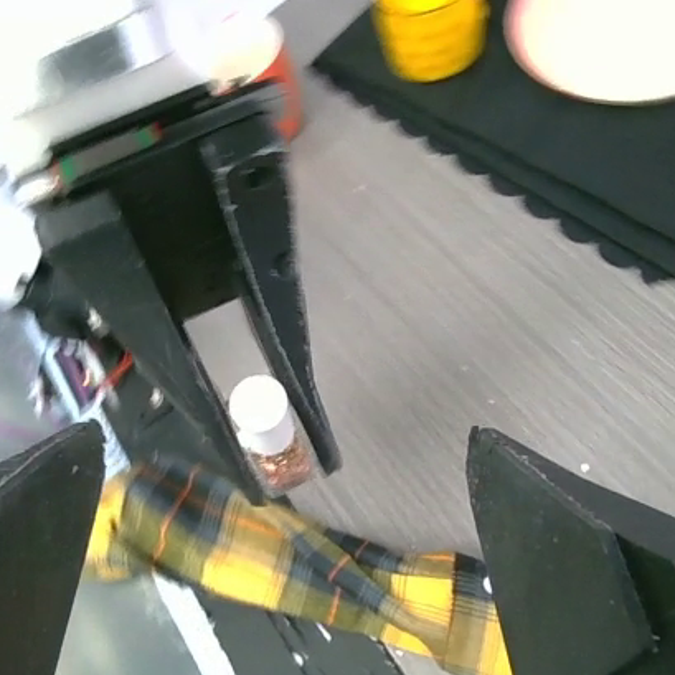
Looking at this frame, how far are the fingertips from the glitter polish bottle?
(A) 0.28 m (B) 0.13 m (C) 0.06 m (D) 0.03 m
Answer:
D
